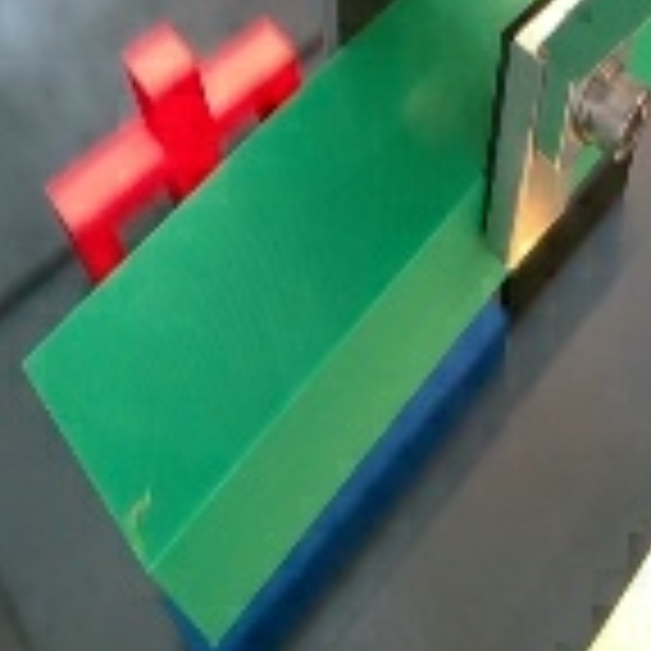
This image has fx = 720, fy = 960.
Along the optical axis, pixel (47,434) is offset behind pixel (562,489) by 2 in.
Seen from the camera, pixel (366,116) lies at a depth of 5 in.
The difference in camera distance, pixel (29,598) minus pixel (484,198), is 10 in.
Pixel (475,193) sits 5 in from the camera.
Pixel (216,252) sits 5 in from the camera.
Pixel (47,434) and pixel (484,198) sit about 14 in from each other.
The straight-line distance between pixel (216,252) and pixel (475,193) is 2 in.
